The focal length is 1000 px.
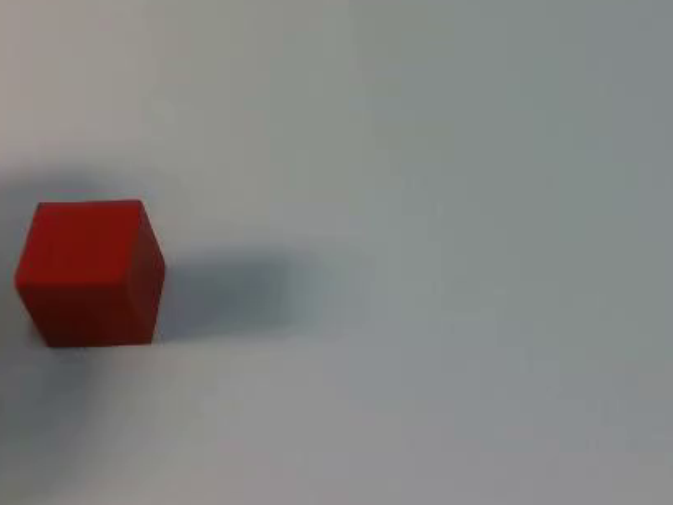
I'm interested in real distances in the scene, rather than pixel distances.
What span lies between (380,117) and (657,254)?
178 mm

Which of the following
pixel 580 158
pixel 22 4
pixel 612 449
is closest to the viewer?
pixel 612 449

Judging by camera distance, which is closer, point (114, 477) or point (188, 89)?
point (114, 477)

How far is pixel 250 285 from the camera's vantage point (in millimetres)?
508

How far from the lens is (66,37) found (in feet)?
2.140

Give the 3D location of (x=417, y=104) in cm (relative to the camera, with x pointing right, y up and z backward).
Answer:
(4.7, 8.7, -58.4)

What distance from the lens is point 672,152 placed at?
1.774 feet

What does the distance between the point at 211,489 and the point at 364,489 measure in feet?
0.216

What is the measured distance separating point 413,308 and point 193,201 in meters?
0.141

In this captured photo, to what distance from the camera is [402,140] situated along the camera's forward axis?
0.565 m

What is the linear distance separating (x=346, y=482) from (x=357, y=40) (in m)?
0.303

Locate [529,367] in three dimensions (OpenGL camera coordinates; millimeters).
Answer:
(89, -54, -461)

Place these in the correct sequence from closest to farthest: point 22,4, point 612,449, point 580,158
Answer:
1. point 612,449
2. point 580,158
3. point 22,4

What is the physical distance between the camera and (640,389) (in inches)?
17.63

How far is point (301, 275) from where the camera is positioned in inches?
20.07

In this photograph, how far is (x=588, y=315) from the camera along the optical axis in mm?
476

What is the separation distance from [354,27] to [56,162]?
0.657 feet

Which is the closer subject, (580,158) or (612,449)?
(612,449)

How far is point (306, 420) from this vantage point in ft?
1.493

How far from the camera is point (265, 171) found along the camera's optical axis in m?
0.559

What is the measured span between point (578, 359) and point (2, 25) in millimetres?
433

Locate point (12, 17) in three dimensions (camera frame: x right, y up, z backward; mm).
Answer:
(-210, 153, -670)

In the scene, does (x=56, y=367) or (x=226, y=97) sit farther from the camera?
(x=226, y=97)
